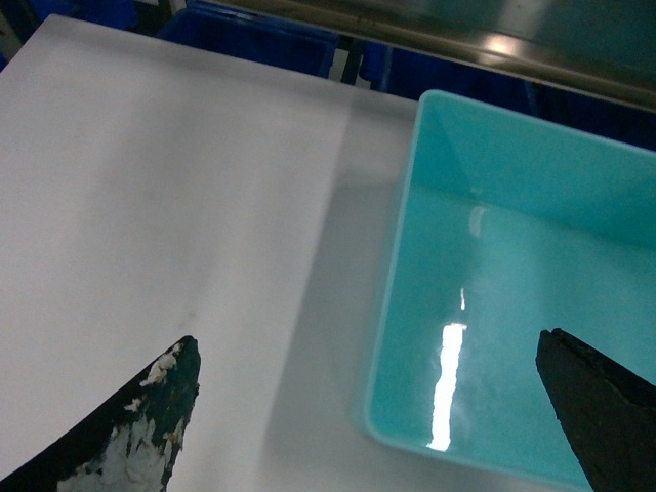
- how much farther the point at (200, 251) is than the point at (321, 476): 5.9 cm
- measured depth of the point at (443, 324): 32.2 cm
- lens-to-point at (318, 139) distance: 38.7 cm
